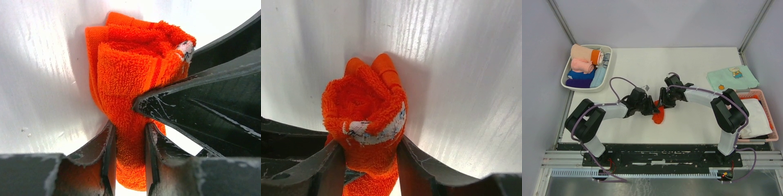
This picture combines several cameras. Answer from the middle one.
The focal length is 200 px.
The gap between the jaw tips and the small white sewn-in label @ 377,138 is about 4 cm.
